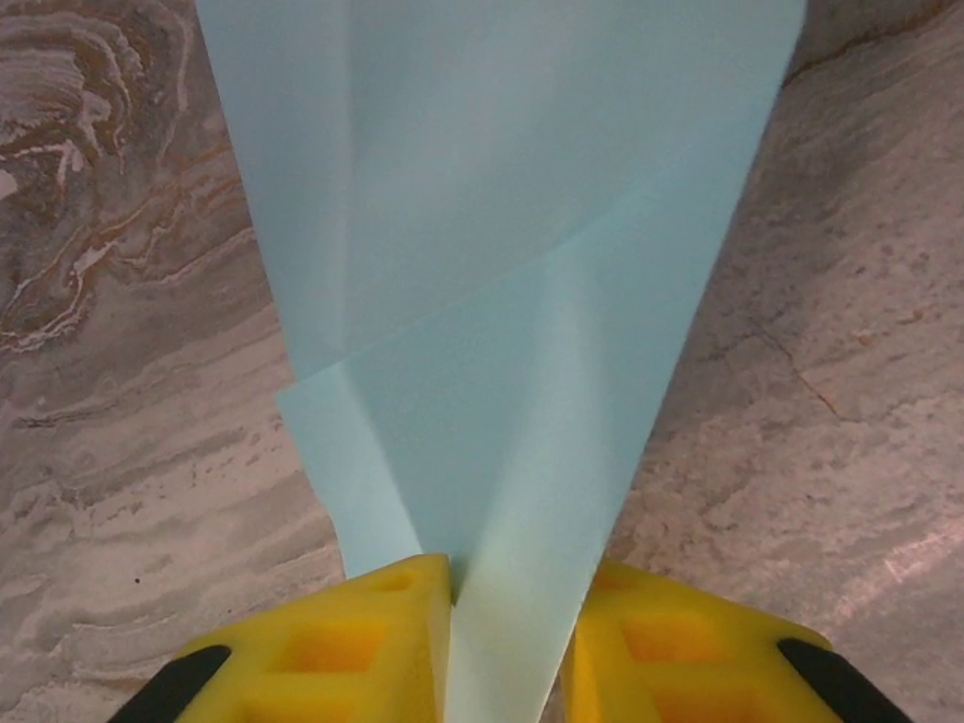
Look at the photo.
### Tell me how the hand must move, in its own frame, to be at the light-blue paper at (x=493, y=187). In centimeters, please. Round it.
left 0 centimetres / up 5 centimetres / forward 4 centimetres

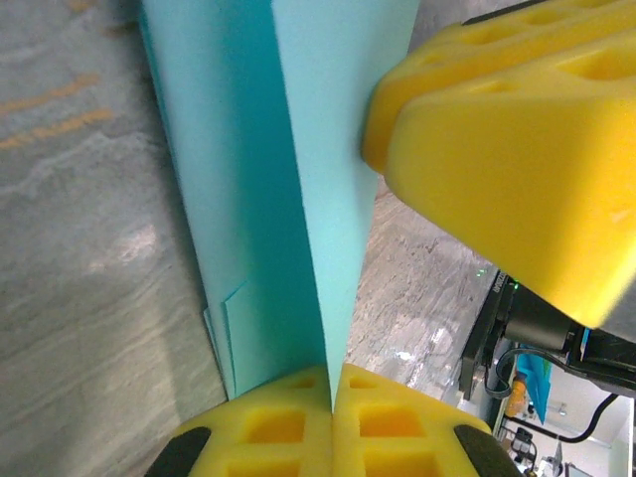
### Tell me how the hand must move, in its own frame, to be at the light-blue paper sheet at (x=265, y=81). In centimeters, please. Round it.
left 1 centimetre / up 7 centimetres / back 2 centimetres

